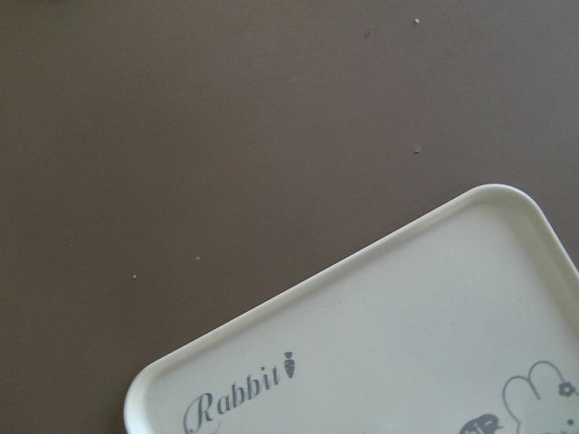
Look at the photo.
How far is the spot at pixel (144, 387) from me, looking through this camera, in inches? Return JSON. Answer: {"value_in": 11.1}
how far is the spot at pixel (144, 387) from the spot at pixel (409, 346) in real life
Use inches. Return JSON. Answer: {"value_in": 7.1}
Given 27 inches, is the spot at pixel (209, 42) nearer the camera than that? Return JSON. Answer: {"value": true}
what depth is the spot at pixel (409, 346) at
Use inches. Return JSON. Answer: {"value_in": 11.2}
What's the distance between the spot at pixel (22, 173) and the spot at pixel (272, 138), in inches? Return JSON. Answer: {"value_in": 7.4}
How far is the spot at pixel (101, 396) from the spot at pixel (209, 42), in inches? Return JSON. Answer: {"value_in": 10.5}
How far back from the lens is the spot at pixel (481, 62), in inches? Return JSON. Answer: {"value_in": 12.0}
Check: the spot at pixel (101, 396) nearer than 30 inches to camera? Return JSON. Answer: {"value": true}
